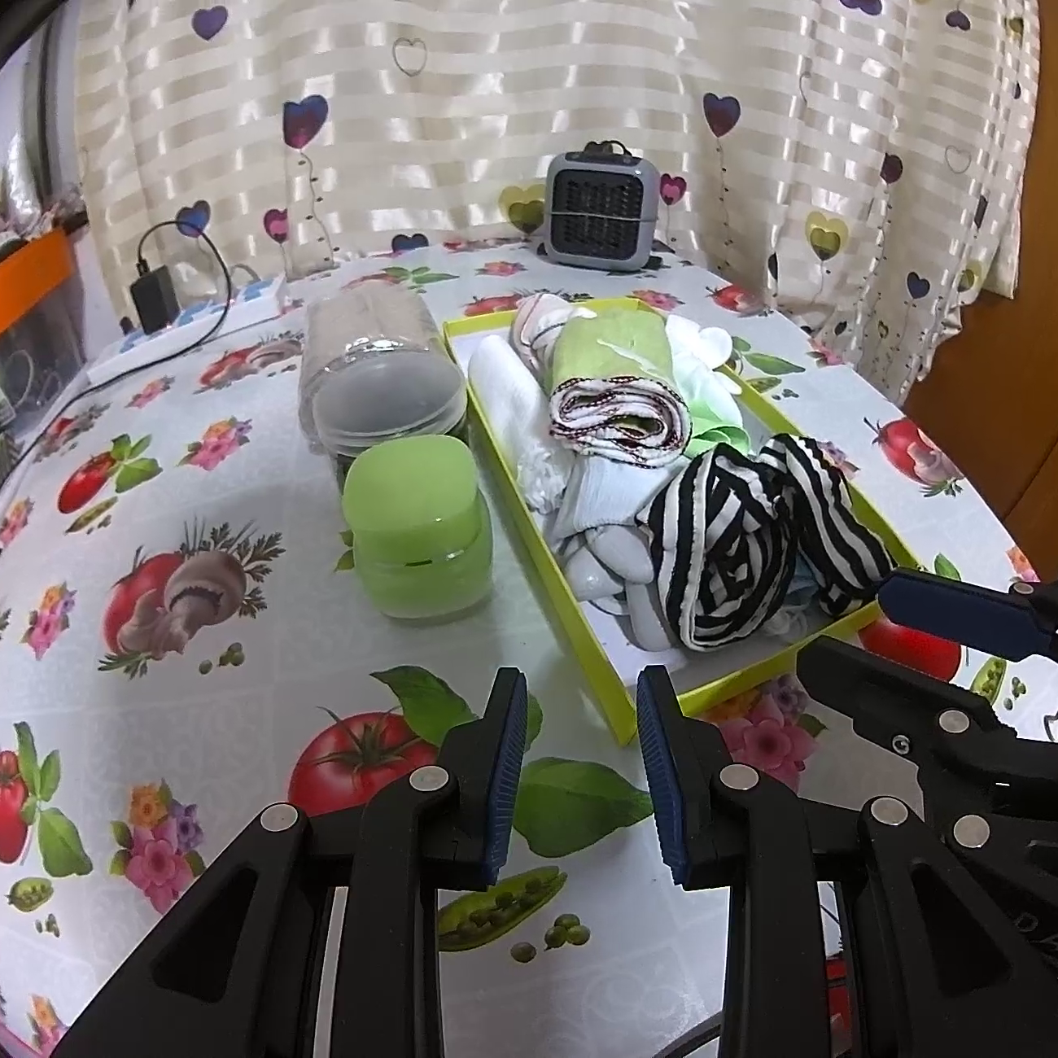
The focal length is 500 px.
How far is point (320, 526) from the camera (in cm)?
22.7
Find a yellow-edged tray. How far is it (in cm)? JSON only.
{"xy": [612, 696], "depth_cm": 15.7}
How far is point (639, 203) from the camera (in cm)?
41.6
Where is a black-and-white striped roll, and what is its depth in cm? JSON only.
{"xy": [730, 526], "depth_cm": 16.7}
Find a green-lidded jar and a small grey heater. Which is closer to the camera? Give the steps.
Green-lidded jar: pixel (413, 504), depth ≈ 15.8 cm
Small grey heater: pixel (599, 218), depth ≈ 43.7 cm
Depths: 15.8 < 43.7
Closer to the camera: green-lidded jar
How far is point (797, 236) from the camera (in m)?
0.552
